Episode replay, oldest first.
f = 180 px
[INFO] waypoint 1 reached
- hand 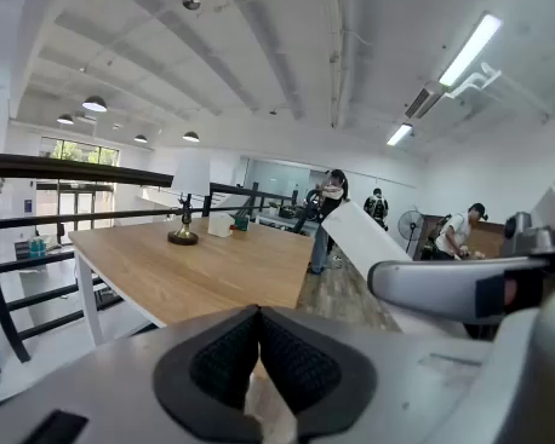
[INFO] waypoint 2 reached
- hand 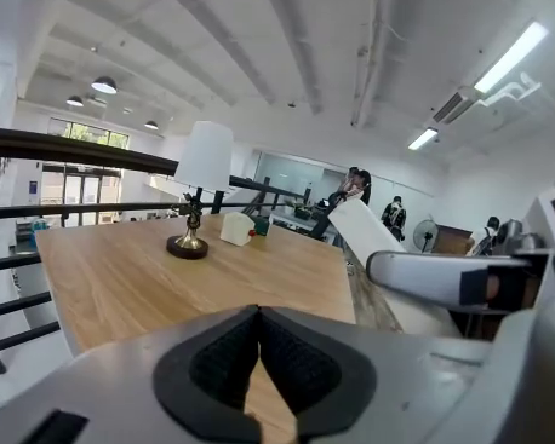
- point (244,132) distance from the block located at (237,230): 5.5 meters
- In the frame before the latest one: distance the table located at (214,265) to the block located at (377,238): 0.5 meters
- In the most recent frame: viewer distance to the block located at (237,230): 0.7 meters
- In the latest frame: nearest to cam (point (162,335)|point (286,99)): point (162,335)
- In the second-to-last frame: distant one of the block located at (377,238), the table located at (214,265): the table
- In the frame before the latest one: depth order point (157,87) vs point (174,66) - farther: point (157,87)
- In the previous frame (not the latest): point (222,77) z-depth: 3.5 meters
